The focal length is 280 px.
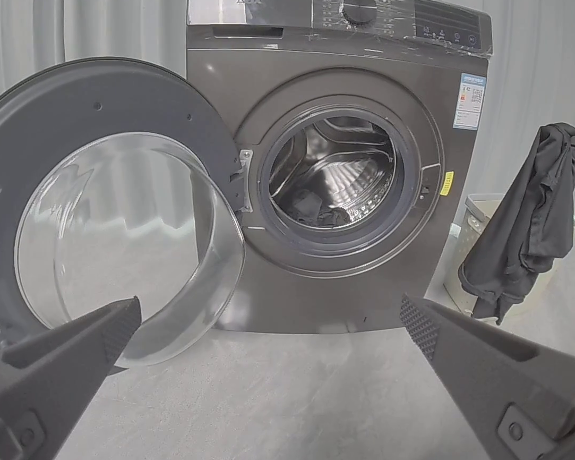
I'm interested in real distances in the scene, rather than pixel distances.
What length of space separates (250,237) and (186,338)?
10.77 inches

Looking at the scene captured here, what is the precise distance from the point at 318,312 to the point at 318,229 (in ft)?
0.73

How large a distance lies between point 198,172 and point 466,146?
534 millimetres

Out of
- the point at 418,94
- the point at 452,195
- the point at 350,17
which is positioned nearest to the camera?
the point at 350,17

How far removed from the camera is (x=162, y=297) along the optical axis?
16.89 inches

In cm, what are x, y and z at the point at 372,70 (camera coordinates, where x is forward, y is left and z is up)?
(42.0, -15.6, 27.2)

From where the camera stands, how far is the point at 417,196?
573mm

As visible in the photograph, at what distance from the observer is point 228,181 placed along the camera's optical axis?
1.484 ft

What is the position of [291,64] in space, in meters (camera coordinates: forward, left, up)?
(0.409, -0.010, 0.276)

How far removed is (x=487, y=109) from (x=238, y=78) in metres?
1.12

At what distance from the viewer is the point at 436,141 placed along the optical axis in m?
0.51

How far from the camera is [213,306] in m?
0.40

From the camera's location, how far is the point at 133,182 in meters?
0.31

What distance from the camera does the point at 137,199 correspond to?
32.2cm

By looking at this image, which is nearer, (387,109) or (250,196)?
(387,109)

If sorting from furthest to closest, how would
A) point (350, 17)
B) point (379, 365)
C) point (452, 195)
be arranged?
point (379, 365) > point (452, 195) > point (350, 17)

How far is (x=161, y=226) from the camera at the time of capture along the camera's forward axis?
0.37 m

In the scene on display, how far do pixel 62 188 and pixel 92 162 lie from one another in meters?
0.04

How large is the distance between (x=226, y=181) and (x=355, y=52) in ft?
1.04

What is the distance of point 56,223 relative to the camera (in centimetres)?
22.0

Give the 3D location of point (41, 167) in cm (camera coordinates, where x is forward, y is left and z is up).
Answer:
(20.1, 23.6, 4.7)

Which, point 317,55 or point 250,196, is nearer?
point 317,55

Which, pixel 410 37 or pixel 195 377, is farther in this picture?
pixel 195 377
